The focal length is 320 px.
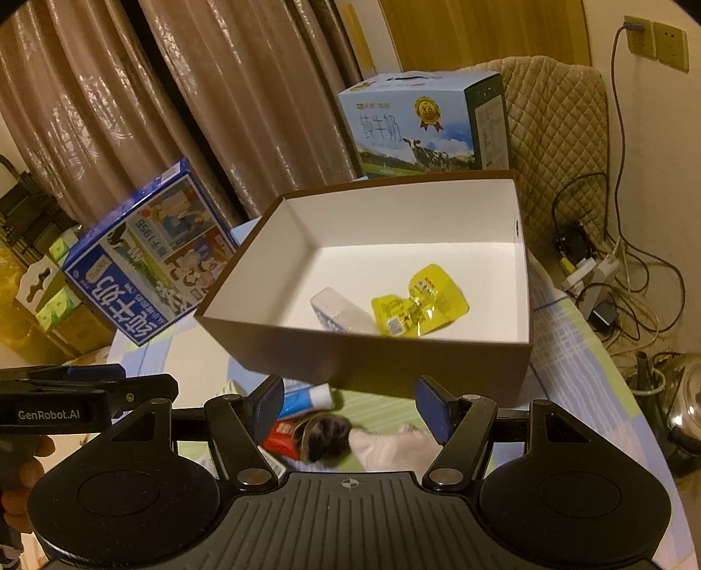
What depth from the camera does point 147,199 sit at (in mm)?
417

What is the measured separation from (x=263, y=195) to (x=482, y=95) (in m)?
1.40

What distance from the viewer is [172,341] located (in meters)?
0.53

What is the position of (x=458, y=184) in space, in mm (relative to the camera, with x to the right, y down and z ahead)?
(141, -154, 389)

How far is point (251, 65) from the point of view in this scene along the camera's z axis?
1.12 metres

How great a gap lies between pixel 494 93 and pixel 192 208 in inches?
20.40

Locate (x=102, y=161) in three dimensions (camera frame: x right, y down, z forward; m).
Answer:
(-1.312, -0.750, 1.236)

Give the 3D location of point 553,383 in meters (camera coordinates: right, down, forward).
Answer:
(0.214, 0.085, 0.289)

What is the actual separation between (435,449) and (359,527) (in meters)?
0.24

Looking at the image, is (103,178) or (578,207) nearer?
(578,207)

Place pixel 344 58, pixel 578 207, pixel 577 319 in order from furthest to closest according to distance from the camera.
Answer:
pixel 344 58 > pixel 578 207 > pixel 577 319

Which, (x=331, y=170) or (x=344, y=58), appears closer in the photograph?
(x=344, y=58)

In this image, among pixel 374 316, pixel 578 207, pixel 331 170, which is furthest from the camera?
pixel 331 170

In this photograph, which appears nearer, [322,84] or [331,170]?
[322,84]

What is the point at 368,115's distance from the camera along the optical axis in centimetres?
53.4

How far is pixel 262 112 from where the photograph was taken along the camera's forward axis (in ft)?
4.20

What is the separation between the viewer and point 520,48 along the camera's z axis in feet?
1.59

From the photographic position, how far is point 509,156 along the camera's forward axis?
1.660ft

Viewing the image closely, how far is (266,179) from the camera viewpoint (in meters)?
1.56

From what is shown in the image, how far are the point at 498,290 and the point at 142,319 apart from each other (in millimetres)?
600

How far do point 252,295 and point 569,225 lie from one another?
81.8cm

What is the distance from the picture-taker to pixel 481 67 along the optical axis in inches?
19.67

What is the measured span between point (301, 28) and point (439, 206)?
1212 mm
